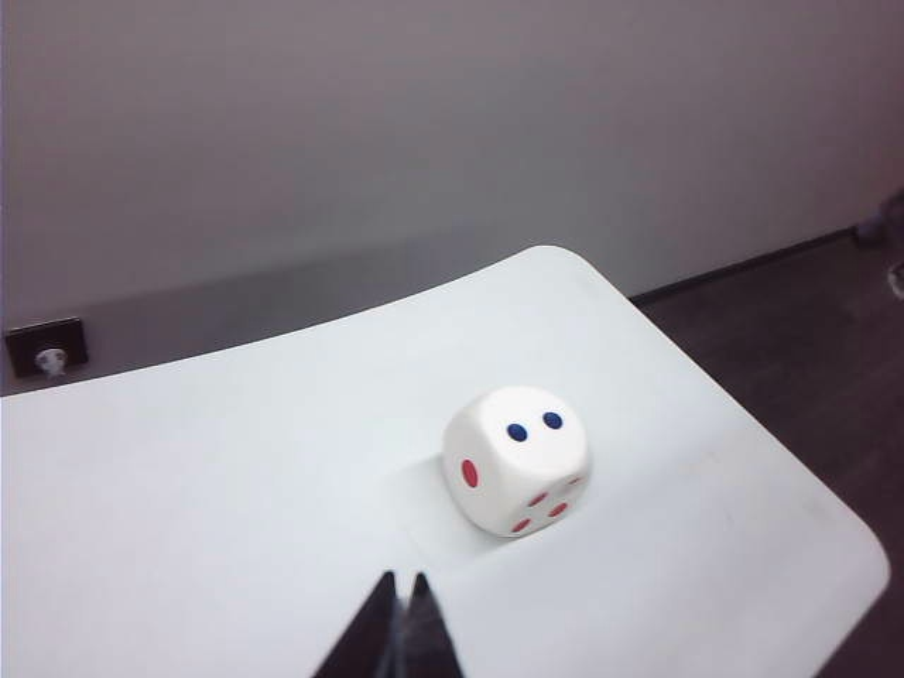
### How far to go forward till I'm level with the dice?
approximately 268 millimeters

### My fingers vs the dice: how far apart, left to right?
43 millimeters right

